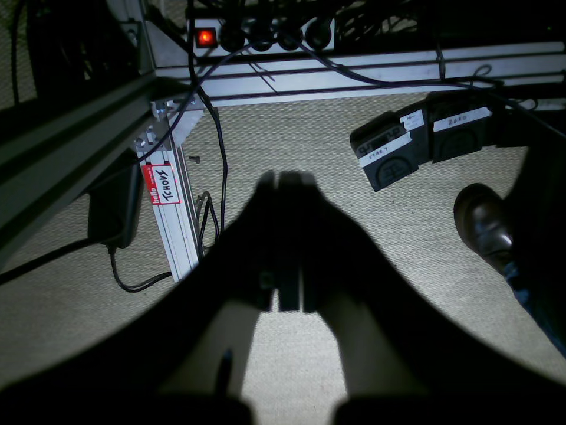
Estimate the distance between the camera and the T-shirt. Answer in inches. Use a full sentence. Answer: No T-shirt in view, so I can't say.
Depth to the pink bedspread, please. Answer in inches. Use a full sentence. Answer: I can't spot any pink bedspread.
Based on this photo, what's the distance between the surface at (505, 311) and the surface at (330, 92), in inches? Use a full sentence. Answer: Measured point to point, the surface at (505, 311) and the surface at (330, 92) are 28.7 in apart.
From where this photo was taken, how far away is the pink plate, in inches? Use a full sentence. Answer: I can't see the pink plate here.
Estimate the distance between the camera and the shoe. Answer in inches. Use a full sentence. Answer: The shoe is at a depth of 23.4 in.
